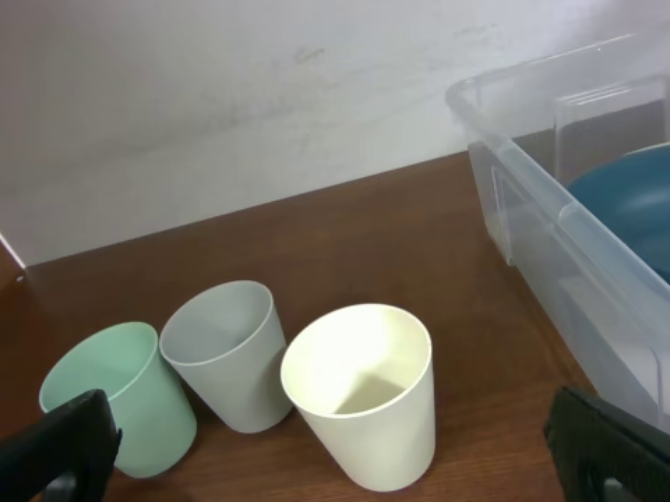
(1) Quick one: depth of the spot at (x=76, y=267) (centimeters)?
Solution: 65.0cm
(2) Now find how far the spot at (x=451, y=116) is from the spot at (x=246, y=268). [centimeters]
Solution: 32.4cm
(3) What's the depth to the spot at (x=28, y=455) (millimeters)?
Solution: 69mm
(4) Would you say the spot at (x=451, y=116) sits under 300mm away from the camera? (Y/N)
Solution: N
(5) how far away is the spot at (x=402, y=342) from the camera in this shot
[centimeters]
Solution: 25.5cm
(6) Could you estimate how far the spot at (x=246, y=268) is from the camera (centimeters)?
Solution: 50.6cm
